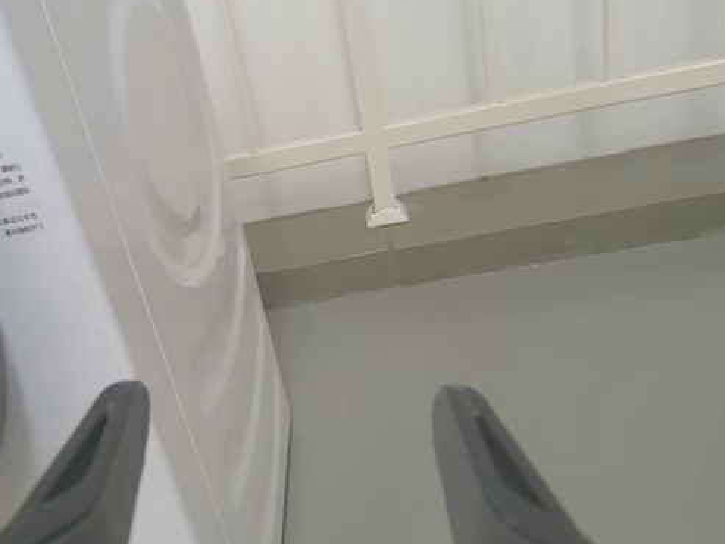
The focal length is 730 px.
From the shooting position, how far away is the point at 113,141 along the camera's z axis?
43.1 centimetres

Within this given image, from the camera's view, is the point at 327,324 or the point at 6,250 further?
the point at 327,324

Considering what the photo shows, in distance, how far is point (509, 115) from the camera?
4.303 ft

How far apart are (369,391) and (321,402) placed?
6.9cm

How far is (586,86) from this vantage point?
1.31 meters

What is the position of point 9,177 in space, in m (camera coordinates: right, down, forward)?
(-0.180, -0.049, 0.355)

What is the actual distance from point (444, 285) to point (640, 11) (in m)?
0.55

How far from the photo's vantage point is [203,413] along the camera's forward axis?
0.52 m

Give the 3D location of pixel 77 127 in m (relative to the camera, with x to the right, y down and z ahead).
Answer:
(-0.155, -0.079, 0.383)

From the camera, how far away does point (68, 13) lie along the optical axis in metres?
0.39

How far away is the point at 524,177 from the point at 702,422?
2.289 ft

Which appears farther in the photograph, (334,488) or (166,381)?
(334,488)

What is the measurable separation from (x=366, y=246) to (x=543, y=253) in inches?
11.47

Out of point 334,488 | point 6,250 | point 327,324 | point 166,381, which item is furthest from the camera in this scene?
point 327,324

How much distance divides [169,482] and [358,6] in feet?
3.15

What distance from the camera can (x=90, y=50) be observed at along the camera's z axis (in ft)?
1.38

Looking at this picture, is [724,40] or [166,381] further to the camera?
[724,40]

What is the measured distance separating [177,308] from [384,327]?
0.68 meters

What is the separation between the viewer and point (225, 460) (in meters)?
0.57

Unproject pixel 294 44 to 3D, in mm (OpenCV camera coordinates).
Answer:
(-122, -386, 1275)

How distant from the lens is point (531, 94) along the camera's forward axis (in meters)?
1.32

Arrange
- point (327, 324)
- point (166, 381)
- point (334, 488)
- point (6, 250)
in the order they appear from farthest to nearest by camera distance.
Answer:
point (327, 324) > point (334, 488) > point (166, 381) > point (6, 250)

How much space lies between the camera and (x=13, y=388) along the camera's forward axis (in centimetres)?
40.3
